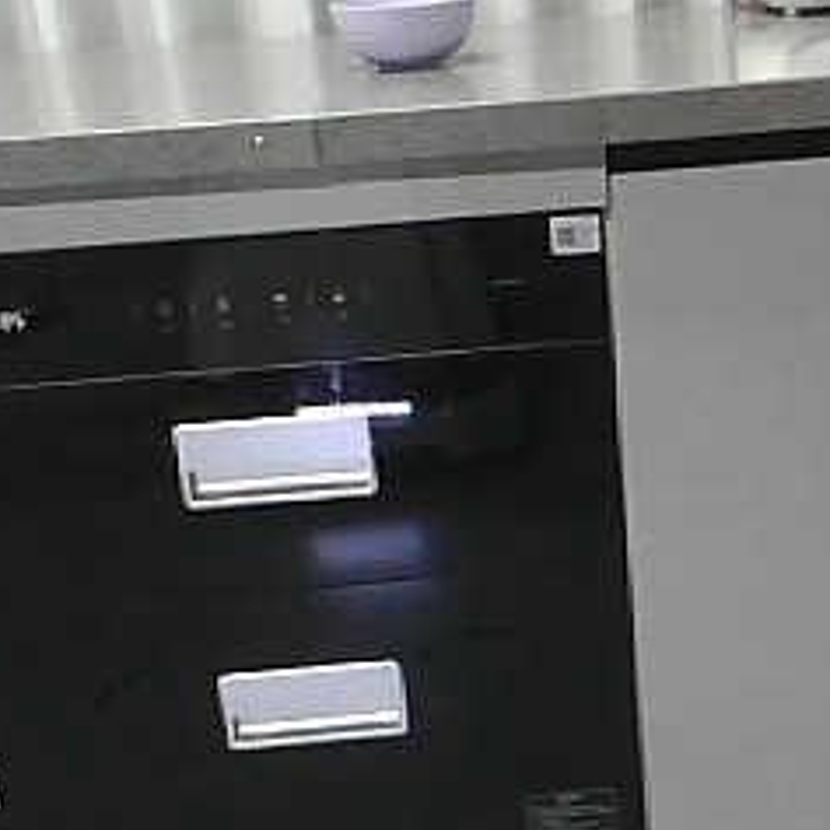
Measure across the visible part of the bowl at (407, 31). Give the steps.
Actual span ~ 11.7 cm
Edges: (337, 31), (471, 31)
Apparent span = 471 - 337 = 134 px
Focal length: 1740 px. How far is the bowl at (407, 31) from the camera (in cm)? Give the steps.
Depth = focal length * actual span / apparent span = 1740 * 11.7 / 134 = 151.9 cm
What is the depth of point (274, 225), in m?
1.39
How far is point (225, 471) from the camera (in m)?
1.48
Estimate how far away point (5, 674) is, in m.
1.54
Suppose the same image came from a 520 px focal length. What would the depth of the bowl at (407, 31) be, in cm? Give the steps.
Depth = focal length * actual span / apparent span = 520 * 11.7 / 134 = 45.4 cm
